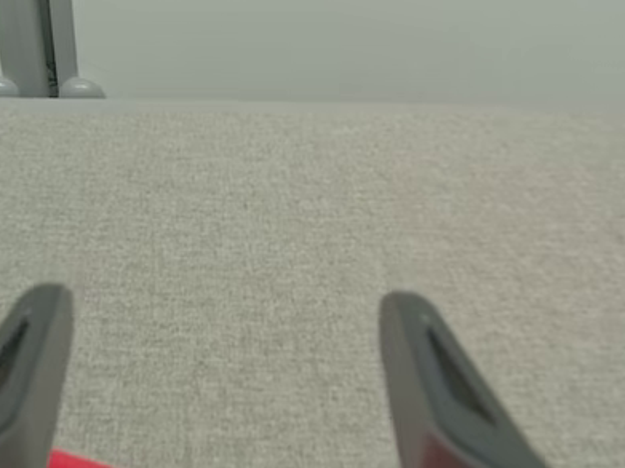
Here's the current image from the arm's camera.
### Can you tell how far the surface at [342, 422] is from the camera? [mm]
203 mm

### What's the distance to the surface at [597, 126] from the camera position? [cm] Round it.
38 cm

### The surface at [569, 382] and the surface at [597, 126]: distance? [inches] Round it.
8 in

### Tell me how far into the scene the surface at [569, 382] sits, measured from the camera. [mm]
227 mm

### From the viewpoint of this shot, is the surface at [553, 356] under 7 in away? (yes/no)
no

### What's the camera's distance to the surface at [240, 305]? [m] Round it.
0.24 m

